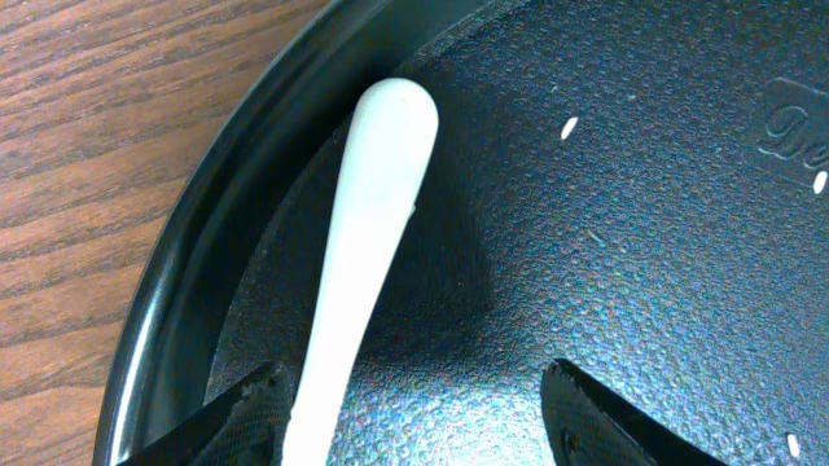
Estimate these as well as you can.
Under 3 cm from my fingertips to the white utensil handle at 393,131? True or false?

false

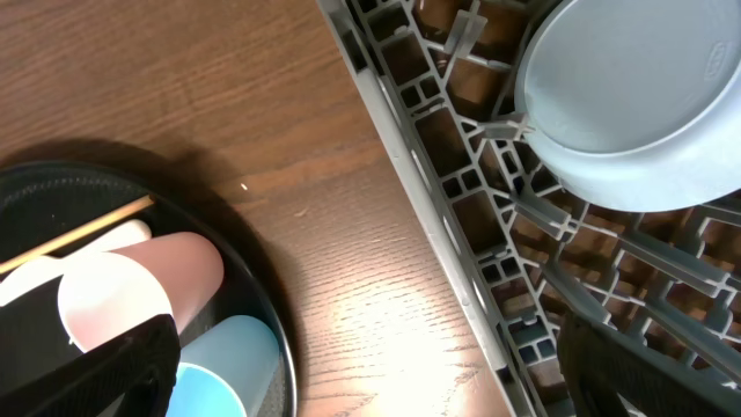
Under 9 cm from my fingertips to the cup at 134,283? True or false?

false

